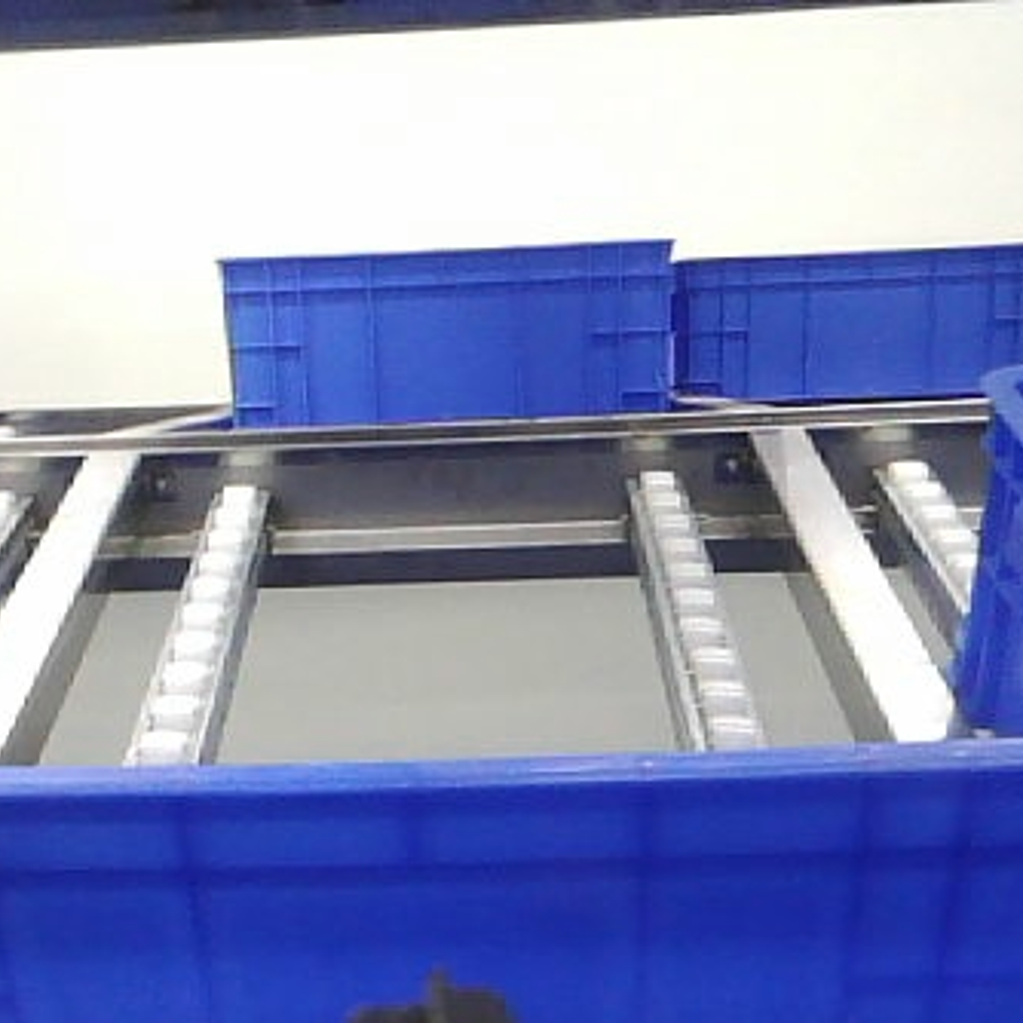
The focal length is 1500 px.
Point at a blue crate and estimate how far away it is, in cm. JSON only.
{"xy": [546, 329], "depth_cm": 146.1}
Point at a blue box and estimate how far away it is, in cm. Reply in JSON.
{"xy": [886, 323], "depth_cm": 180.9}
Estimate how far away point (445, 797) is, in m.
0.447
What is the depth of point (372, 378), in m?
1.473
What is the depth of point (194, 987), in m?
0.486
